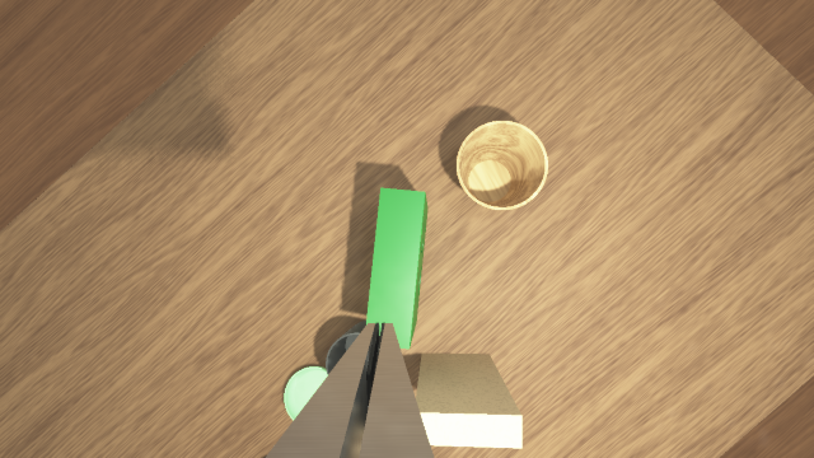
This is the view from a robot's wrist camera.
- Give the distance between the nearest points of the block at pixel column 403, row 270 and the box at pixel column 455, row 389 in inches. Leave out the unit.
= 1.6
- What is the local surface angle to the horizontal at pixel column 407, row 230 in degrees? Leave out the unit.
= 0
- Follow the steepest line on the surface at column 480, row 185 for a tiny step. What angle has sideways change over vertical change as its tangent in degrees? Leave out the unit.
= 90
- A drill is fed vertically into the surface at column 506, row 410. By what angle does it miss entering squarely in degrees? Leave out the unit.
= 88
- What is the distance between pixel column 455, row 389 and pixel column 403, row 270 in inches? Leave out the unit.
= 4.9
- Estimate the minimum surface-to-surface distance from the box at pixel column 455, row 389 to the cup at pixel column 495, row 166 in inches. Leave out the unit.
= 6.9
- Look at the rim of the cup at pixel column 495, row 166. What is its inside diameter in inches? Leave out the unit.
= 3.5
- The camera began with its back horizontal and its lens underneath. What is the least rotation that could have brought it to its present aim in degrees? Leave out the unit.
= 5
